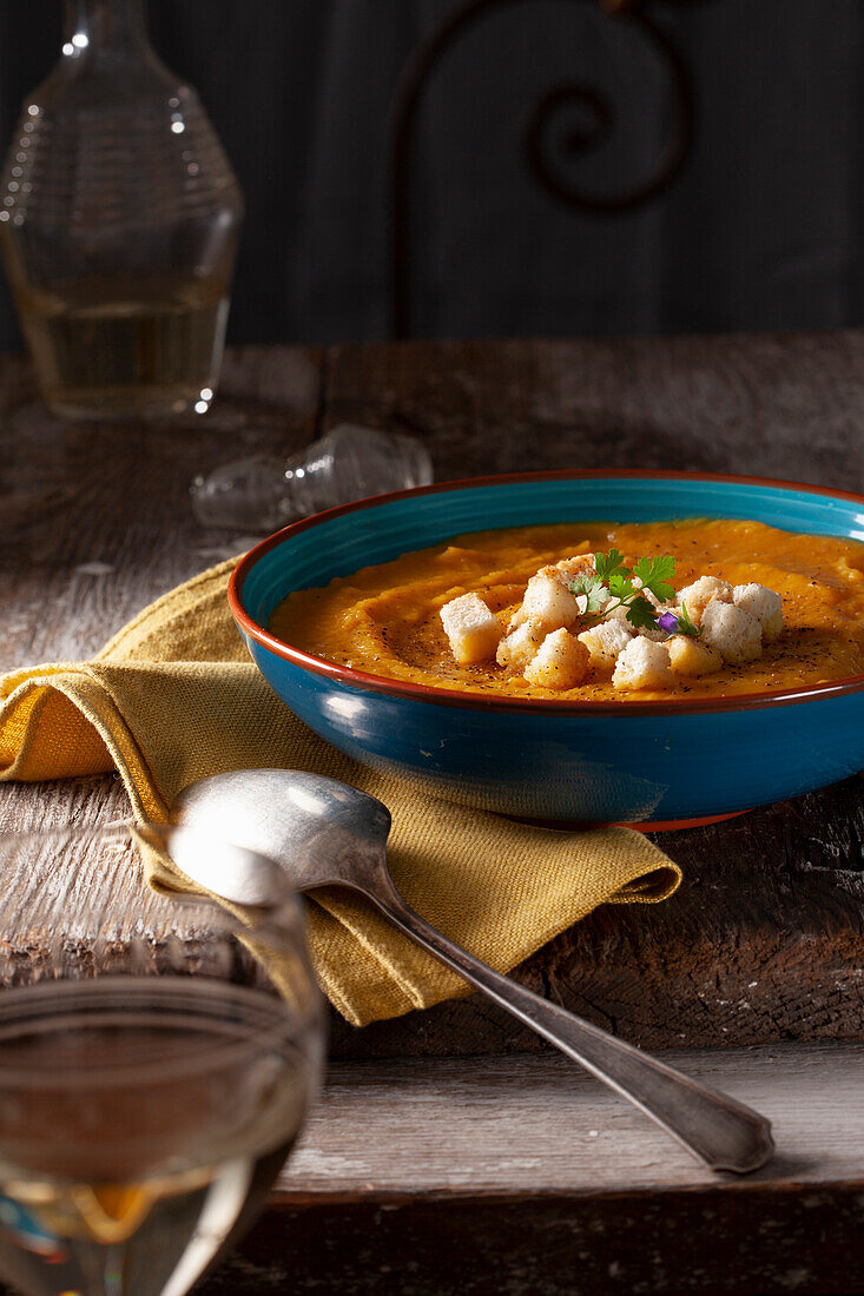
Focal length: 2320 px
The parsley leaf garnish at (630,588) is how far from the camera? 67.8 centimetres
